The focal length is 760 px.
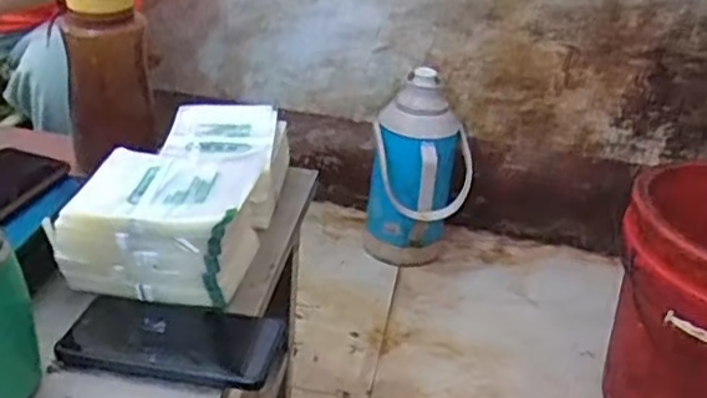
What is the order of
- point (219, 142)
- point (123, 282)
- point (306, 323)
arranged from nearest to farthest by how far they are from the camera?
point (123, 282), point (219, 142), point (306, 323)

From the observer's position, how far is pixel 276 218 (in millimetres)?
812

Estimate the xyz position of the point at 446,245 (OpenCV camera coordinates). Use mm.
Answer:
(192, 97, 1568)

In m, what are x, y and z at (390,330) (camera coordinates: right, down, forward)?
(0.065, 0.233, 1.342)

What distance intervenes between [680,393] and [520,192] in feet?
2.236

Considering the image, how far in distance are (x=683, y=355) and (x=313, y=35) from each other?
99.5 cm

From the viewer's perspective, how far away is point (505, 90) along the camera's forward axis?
1551mm

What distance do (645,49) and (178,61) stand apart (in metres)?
0.967

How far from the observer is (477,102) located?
1569 millimetres

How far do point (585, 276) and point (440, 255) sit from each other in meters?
0.290

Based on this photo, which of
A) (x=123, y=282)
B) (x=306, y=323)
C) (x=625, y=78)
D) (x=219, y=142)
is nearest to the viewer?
(x=123, y=282)

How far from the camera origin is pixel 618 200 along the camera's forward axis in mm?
1611

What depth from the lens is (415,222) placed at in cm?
144.5

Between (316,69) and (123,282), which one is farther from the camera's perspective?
(316,69)

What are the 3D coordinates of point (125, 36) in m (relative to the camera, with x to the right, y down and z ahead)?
(-0.229, -0.163, 0.758)

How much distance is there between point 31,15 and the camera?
3.919 feet

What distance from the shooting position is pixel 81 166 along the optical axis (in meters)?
0.869

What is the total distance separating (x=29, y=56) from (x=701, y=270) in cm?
92.3

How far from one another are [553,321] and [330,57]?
0.724m

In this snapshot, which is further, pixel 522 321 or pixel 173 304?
pixel 522 321

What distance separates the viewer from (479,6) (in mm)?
1429

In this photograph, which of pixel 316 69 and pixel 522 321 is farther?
pixel 316 69

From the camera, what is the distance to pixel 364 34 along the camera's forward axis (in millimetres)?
1584
